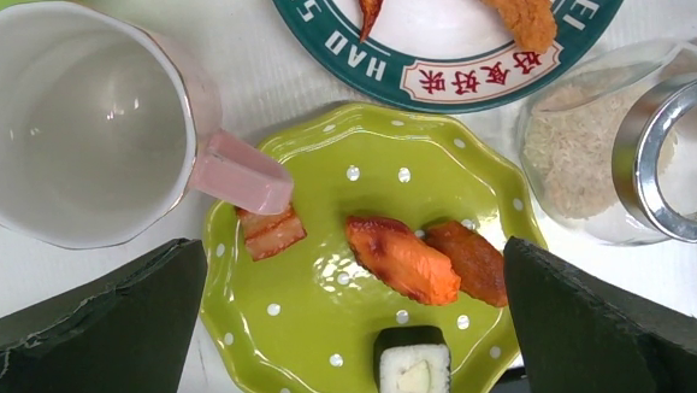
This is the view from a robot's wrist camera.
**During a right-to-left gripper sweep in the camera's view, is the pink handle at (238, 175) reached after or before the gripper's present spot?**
After.

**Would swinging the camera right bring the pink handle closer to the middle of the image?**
No.

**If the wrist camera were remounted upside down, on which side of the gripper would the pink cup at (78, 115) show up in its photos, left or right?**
Right.

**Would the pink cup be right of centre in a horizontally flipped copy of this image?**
Yes.

